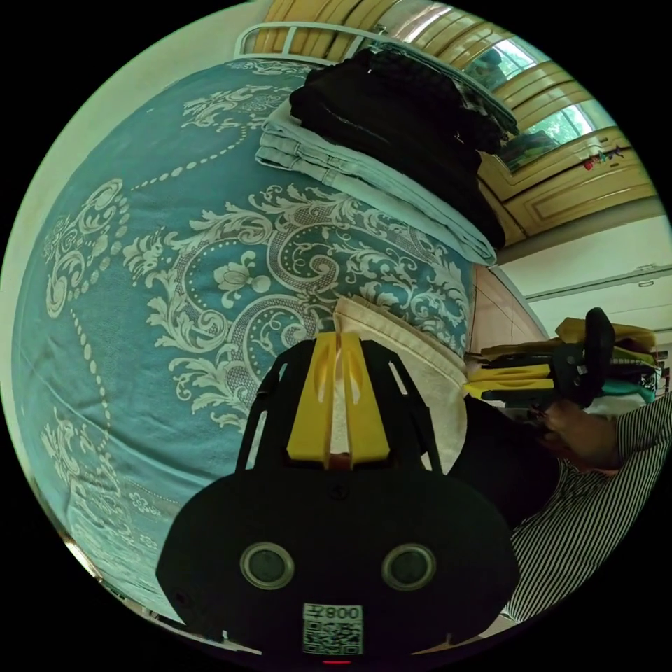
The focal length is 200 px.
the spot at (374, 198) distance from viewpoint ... 38.2 centimetres
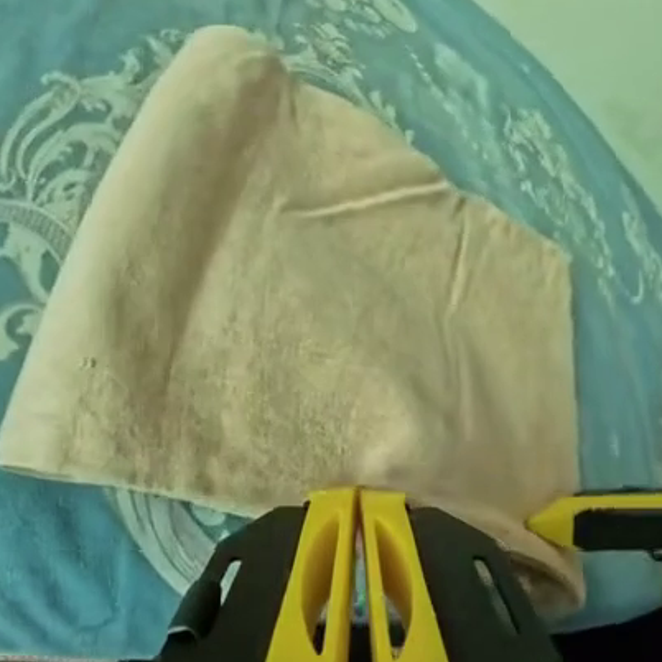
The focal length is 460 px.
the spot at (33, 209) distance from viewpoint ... 28.0 centimetres
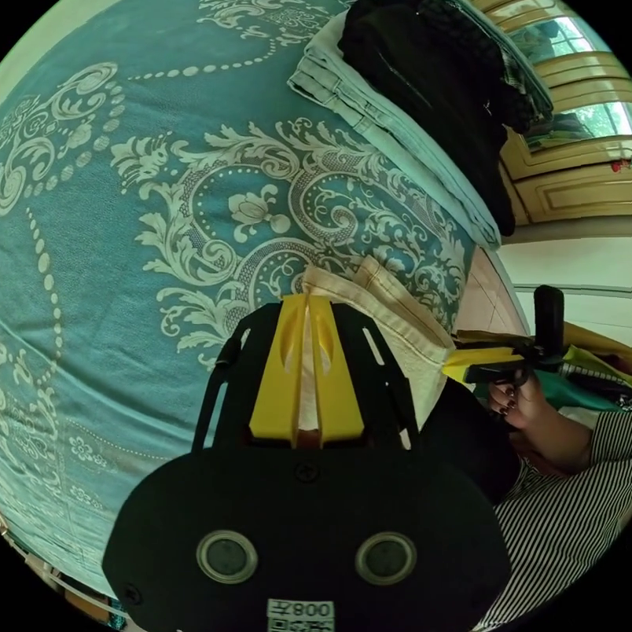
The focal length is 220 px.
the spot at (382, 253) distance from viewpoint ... 41.6 centimetres
